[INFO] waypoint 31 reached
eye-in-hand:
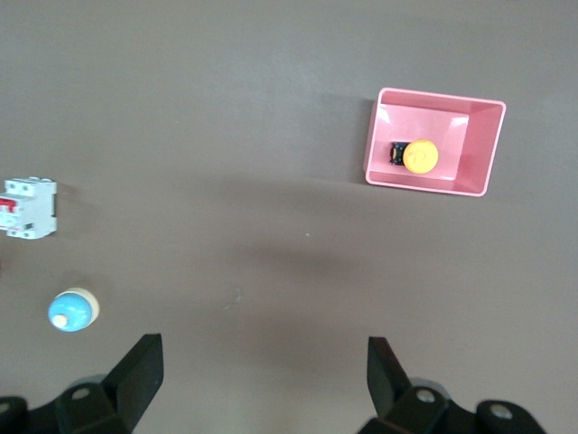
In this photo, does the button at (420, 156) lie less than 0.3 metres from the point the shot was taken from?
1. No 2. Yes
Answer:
1
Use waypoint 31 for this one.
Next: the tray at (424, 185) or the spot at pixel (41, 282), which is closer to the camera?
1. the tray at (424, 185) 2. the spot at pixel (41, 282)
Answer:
1
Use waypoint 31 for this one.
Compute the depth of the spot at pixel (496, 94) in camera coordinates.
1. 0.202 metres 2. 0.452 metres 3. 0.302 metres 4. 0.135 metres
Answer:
2
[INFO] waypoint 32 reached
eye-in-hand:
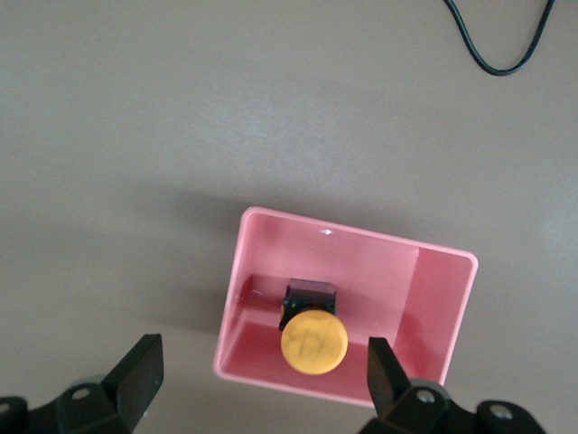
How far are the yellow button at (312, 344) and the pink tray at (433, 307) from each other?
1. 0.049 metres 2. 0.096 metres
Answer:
2
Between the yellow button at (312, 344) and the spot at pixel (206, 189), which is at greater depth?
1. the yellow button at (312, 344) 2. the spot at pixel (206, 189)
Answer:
2
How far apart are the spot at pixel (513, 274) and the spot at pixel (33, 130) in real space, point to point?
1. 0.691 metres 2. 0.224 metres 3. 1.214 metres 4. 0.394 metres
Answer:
4
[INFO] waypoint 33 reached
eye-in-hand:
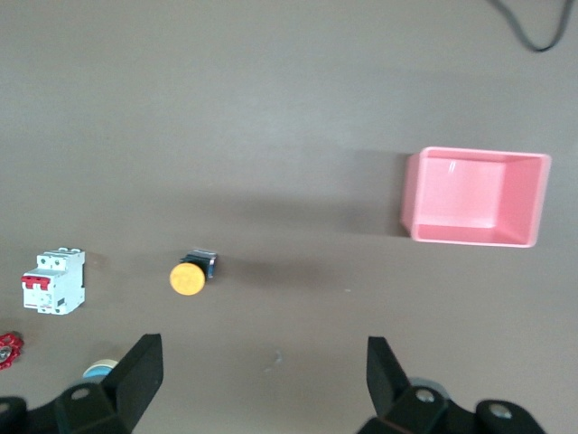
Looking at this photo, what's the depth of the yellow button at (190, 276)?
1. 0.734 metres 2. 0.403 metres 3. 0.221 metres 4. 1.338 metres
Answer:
2
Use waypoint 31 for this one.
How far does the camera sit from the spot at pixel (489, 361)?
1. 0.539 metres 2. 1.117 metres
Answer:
1
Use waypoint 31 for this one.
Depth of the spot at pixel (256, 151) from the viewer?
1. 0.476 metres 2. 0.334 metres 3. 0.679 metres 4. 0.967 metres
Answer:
1
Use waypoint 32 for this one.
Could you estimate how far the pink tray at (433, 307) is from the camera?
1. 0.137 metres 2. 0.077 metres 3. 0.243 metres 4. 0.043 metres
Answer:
3
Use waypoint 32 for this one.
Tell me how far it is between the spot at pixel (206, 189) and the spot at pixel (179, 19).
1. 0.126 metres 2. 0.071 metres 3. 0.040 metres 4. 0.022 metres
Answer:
1
